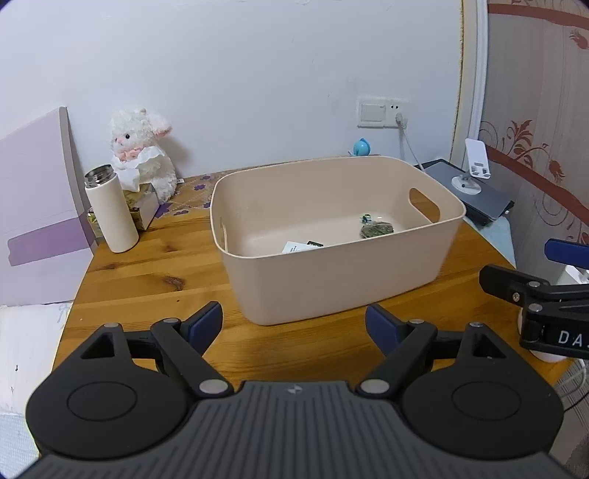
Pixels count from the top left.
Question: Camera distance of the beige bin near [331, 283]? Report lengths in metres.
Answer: About 0.269 metres

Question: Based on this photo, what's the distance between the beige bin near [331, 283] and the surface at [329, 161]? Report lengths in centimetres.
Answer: About 22.3 centimetres

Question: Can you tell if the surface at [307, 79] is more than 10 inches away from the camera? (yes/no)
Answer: Yes

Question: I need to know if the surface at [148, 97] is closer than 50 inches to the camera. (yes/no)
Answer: Yes

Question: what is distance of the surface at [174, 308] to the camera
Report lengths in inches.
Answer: About 13.3 inches

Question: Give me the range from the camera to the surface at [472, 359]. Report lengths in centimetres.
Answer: About 6.2 centimetres

